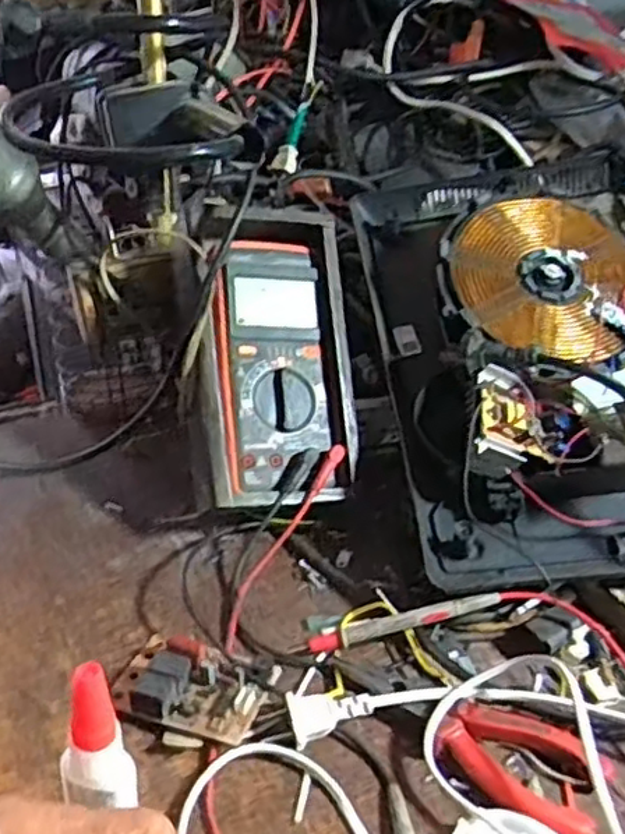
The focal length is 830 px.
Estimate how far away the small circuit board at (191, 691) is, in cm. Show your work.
Edge pixels: (129, 660), (251, 735)
Real size: about 7.6 cm
Size in pixels = sqrt((251 - 129)^2 + (735 - 660)^2) = 143 px
Depth = focal length * real size / size in pixels = 830 * 7.6 / 143 = 44.1 cm
